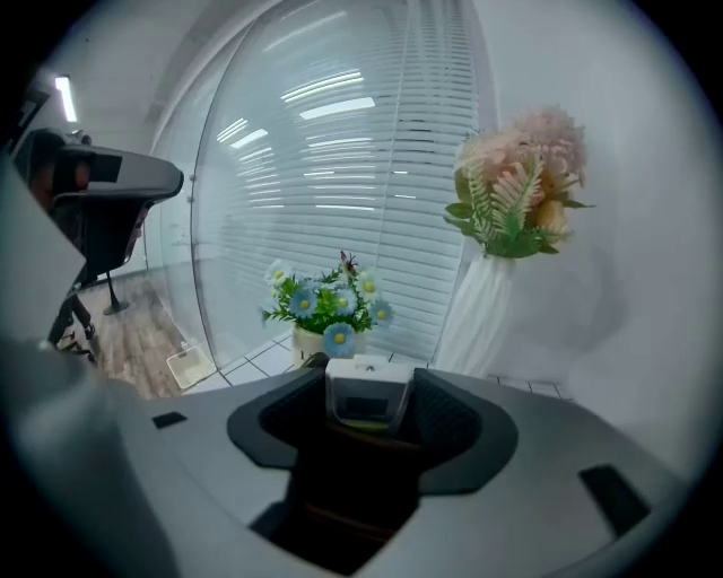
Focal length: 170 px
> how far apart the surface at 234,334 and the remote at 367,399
About 795mm
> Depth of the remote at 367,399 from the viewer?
About 91mm
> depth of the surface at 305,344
About 234mm
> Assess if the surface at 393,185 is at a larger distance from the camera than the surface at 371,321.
Yes
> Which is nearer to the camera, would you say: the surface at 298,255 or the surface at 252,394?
The surface at 252,394
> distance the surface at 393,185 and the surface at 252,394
About 348mm
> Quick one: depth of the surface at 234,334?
About 627mm
